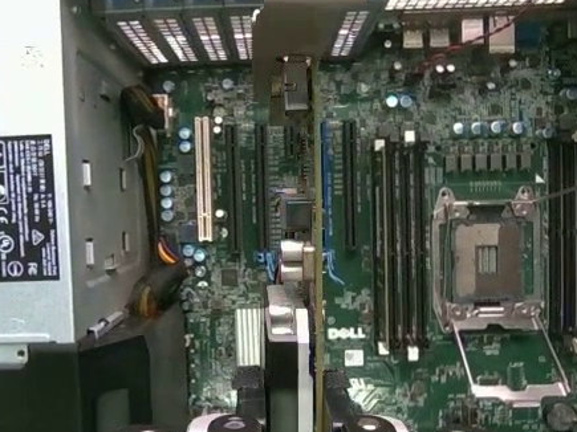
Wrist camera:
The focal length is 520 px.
depth check: the point at (31, 239) vs the point at (223, 168), which is farther
A: the point at (223, 168)
B: the point at (31, 239)
A
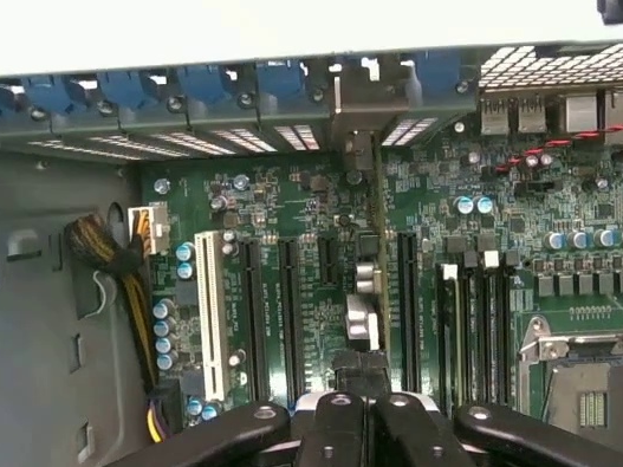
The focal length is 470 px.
depth check: the point at (539, 394) vs the point at (41, 318), which is farther
A: the point at (539, 394)
B: the point at (41, 318)
A
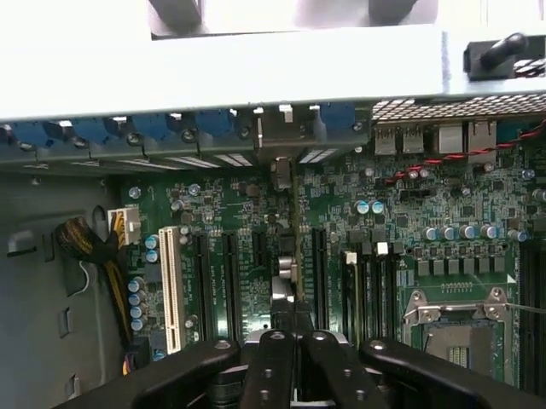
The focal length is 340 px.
depth check: the point at (384, 290) vs the point at (502, 105), which is farther
A: the point at (384, 290)
B: the point at (502, 105)
A
